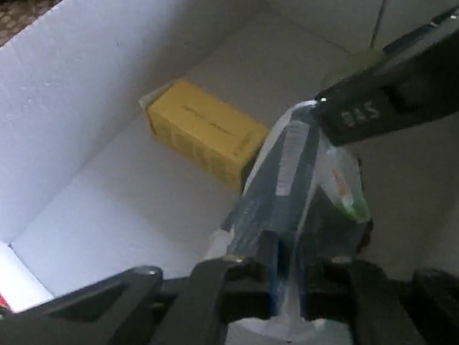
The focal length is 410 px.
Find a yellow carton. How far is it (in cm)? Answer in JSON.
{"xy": [204, 131], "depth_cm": 22.7}
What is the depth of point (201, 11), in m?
0.267
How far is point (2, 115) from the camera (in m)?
0.167
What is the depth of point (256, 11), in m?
0.324
